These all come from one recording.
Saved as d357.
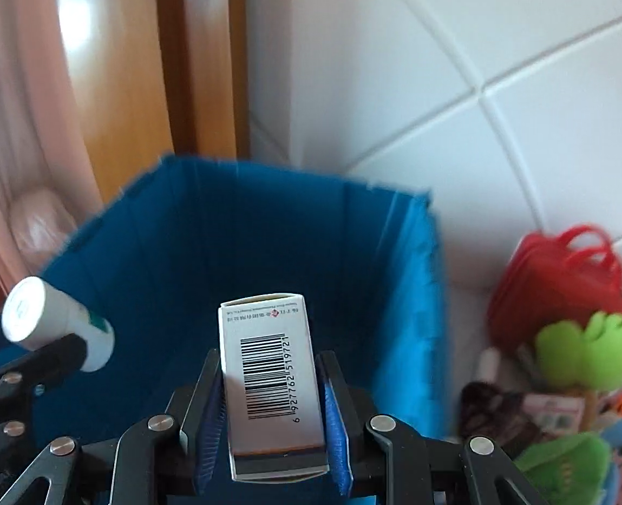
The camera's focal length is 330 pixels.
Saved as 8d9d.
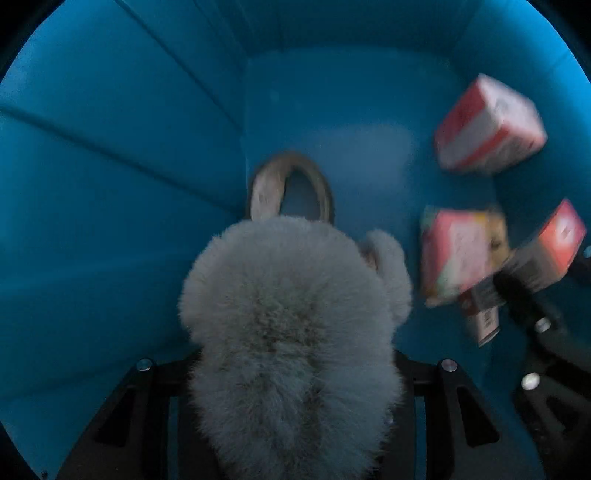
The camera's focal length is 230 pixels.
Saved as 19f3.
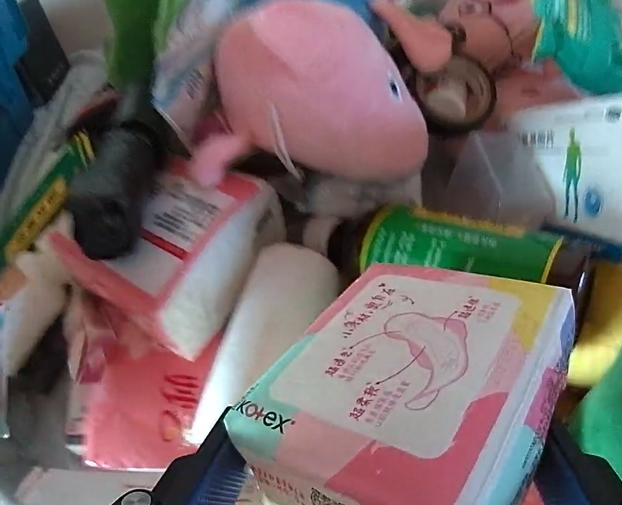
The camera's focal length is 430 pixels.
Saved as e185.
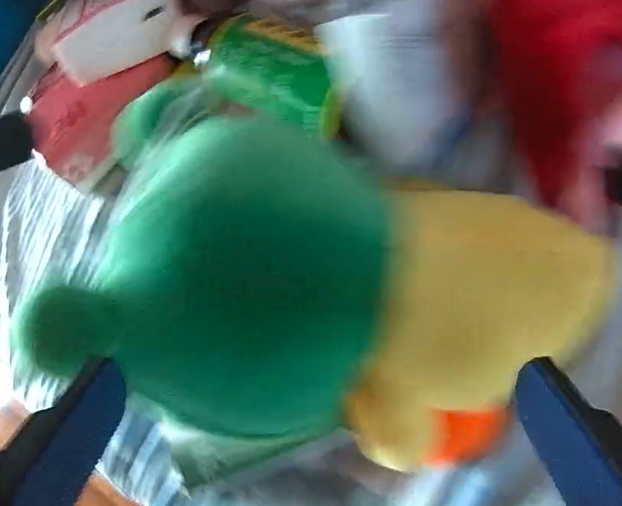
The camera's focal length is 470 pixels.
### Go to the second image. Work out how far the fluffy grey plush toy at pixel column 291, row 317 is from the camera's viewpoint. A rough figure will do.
Roughly 0.07 m

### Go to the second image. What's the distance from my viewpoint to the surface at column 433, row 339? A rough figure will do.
Roughly 0.20 m

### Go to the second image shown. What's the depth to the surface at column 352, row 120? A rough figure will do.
Roughly 0.21 m

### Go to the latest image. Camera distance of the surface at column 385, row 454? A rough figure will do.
Roughly 0.16 m

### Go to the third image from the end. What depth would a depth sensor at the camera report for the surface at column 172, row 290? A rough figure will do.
Roughly 0.12 m

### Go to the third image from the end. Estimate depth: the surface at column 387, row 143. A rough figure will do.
Roughly 0.20 m

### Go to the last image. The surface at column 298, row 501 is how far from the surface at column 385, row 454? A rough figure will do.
Roughly 0.07 m

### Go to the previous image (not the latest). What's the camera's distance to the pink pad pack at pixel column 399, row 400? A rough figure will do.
Roughly 0.09 m

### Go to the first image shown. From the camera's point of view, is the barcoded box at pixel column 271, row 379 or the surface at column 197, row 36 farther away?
The surface at column 197, row 36

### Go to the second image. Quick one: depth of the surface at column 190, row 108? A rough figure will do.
Roughly 0.14 m

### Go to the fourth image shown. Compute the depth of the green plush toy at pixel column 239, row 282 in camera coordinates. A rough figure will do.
Roughly 0.13 m

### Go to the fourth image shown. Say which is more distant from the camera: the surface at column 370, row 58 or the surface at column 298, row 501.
The surface at column 298, row 501

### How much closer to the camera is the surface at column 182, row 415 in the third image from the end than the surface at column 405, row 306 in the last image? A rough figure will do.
0.09 m

